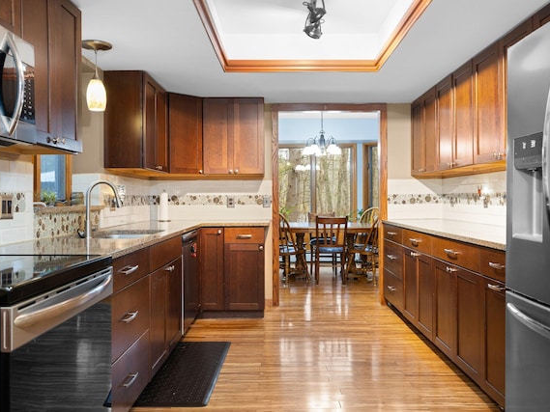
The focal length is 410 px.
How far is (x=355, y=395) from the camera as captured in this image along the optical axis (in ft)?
7.76

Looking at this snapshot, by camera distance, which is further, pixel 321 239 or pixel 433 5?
pixel 321 239

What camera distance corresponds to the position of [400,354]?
298 cm

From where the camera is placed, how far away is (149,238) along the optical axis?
2.42 m

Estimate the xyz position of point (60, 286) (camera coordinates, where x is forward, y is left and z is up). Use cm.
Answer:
(135, 69, -26)

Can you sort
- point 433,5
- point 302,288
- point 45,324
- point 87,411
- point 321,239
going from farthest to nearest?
point 321,239, point 302,288, point 433,5, point 87,411, point 45,324

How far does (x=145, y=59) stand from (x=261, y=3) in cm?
94

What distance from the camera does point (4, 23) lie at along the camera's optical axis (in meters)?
1.66

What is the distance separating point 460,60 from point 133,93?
2.56 m

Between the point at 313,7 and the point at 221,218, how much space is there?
242 centimetres

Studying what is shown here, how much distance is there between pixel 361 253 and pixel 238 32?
330cm

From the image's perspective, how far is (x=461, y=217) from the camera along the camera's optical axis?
396 centimetres

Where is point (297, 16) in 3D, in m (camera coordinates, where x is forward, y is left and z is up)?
(3.11, -0.17, 1.42)

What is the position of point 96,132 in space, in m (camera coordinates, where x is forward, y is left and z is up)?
(3.29, 1.42, 0.58)

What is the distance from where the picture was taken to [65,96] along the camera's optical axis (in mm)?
2150

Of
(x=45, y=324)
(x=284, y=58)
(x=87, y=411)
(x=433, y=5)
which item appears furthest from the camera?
(x=284, y=58)

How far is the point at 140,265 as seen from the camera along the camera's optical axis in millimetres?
2203

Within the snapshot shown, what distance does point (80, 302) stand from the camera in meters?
1.45

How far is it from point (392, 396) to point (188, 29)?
2.48 m

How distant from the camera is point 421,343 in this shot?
322 centimetres

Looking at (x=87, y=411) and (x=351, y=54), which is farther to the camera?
(x=351, y=54)

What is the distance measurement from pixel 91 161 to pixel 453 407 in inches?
118

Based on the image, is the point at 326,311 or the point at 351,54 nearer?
the point at 351,54
